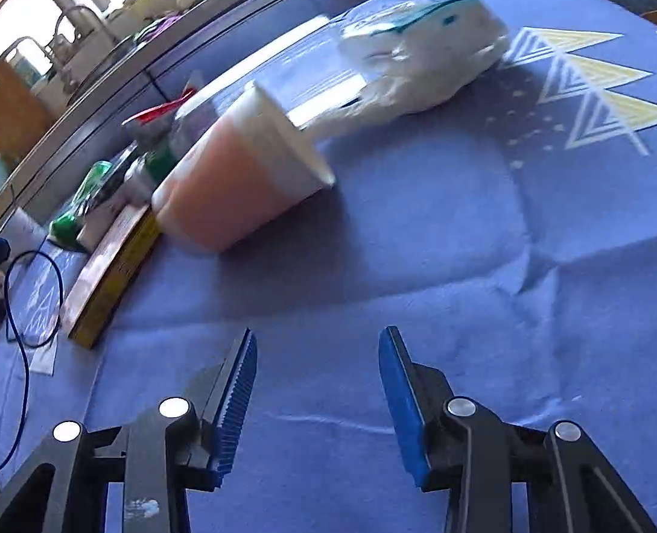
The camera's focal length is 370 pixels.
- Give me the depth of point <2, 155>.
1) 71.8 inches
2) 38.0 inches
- 2
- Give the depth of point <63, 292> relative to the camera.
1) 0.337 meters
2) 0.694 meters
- 1
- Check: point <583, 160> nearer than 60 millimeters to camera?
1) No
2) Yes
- 1
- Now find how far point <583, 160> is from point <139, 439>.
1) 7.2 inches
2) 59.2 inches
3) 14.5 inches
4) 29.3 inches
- 1
